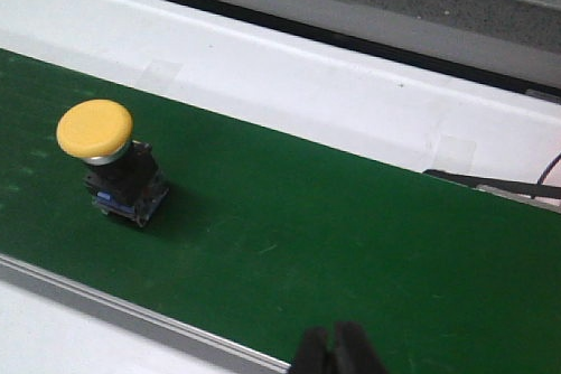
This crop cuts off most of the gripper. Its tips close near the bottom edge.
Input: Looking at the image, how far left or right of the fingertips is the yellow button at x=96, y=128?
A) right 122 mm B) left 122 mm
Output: B) left 122 mm
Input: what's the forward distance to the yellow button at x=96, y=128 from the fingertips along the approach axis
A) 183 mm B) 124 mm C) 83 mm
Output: A) 183 mm
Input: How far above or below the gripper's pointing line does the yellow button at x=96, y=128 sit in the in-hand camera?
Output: up 15 mm
